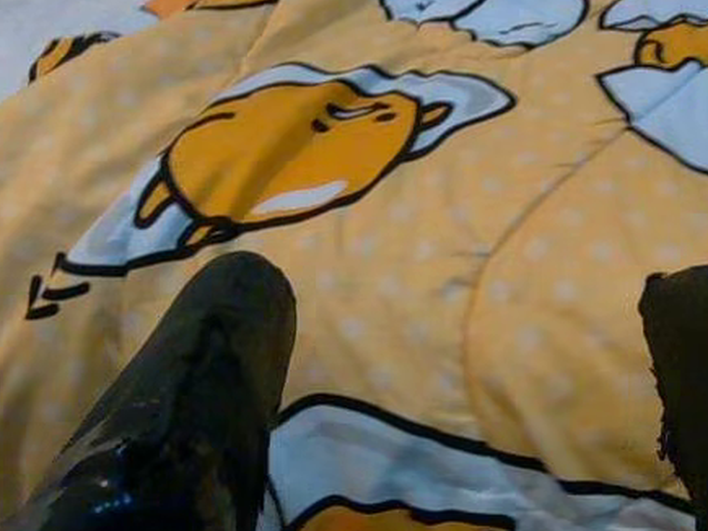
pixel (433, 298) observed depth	12.3 in
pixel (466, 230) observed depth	12.8 in
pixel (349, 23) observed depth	18.9 in
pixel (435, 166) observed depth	14.0 in
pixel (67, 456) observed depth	2.5 in
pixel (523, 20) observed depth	18.8 in
